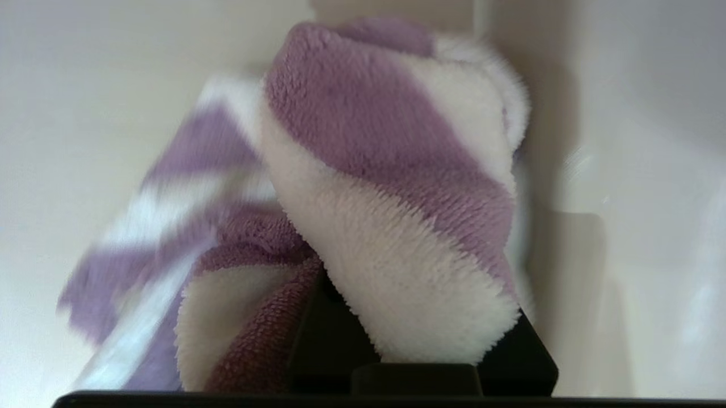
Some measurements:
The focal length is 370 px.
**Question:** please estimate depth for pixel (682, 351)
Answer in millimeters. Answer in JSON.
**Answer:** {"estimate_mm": 236}

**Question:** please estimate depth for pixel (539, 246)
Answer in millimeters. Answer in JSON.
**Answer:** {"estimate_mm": 209}

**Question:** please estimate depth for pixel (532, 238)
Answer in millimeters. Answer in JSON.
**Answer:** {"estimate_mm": 207}

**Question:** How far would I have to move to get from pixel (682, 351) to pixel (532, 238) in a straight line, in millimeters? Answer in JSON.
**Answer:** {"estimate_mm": 138}

